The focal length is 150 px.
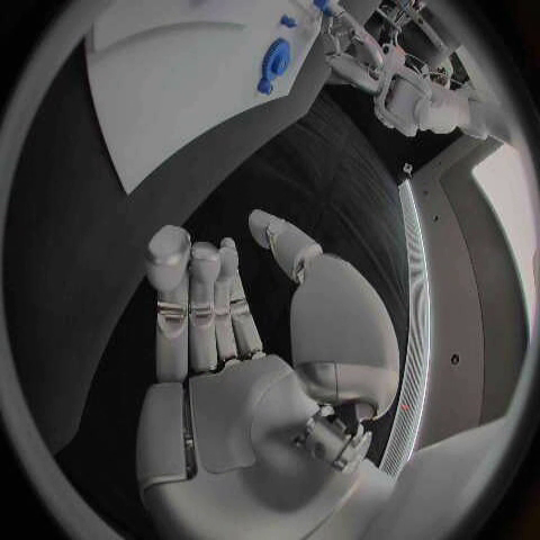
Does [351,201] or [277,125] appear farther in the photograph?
[351,201]

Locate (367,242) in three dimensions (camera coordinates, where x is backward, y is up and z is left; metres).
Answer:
(-1.048, 0.173, -0.809)

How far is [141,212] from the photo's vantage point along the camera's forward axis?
0.161 metres

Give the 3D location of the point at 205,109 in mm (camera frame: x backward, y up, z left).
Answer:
(-142, 162, 77)

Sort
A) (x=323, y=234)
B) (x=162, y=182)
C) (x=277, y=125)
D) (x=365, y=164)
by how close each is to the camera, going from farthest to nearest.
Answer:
(x=365, y=164) > (x=323, y=234) > (x=277, y=125) > (x=162, y=182)

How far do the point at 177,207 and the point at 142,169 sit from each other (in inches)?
4.81

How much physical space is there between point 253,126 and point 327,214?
32.00 inches

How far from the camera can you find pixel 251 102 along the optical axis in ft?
0.686

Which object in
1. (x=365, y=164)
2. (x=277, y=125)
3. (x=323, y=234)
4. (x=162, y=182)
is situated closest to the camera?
(x=162, y=182)

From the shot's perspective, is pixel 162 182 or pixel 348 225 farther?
pixel 348 225

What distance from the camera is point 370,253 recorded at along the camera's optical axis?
1.037m

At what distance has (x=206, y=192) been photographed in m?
0.302

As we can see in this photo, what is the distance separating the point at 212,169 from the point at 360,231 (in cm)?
115.7

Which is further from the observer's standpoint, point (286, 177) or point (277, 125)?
point (286, 177)

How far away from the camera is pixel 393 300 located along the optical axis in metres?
1.035

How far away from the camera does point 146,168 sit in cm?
12.6

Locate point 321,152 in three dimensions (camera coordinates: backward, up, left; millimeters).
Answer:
(-1086, 788, -465)

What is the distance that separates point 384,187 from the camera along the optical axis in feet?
4.431

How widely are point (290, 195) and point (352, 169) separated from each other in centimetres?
83.4

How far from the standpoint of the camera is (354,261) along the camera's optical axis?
0.942m

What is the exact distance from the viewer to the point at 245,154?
0.355m

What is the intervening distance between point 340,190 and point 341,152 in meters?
0.434

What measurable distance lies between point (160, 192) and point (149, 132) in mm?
89
